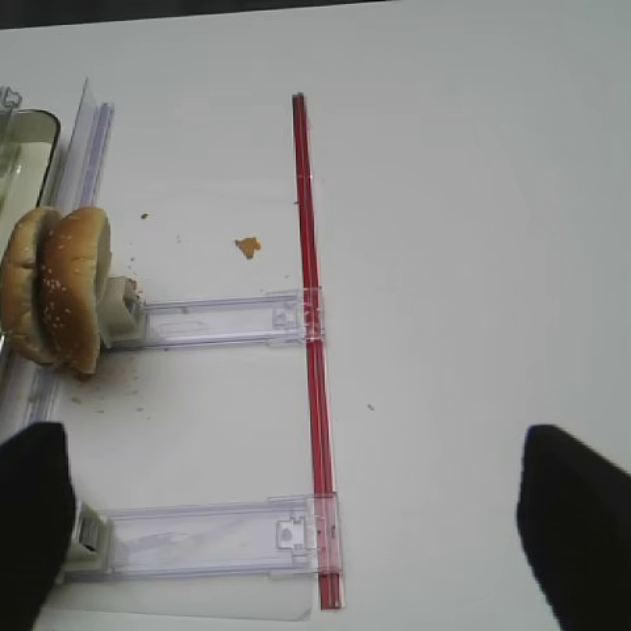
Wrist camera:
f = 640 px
Please say if the thin red strip at (321, 441) is on the left or right of the tool.
right
Please say if the domed sesame bun at (78, 257) is on the left or right of the tool.
left
With 0.1 m more along my pointing direction, would I still be short of the domed sesame bun at (78, 257)?
yes
how far ahead along the gripper direction is the thin red strip at (321, 441)
Answer in m. Number only.
0.203
